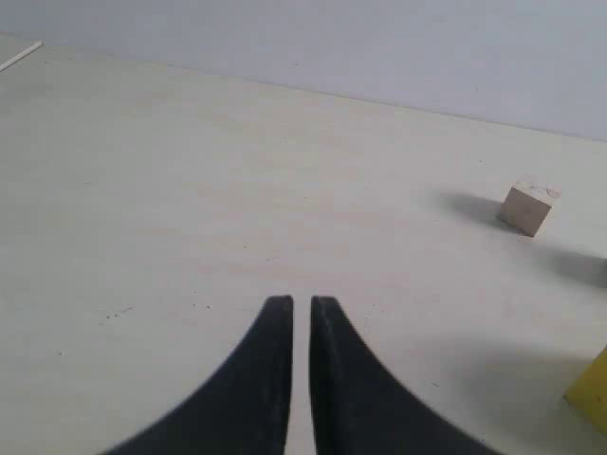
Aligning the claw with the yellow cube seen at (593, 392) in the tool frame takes 7.2 inches right and 5.6 inches down.
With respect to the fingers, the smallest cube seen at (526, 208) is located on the right.
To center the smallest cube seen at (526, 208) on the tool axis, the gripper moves 8.5 inches right and 3.5 inches down.
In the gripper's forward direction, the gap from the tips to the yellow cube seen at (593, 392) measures 5.3 inches.
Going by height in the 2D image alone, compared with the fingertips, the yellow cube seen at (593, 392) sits lower.
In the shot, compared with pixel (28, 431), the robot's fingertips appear higher.
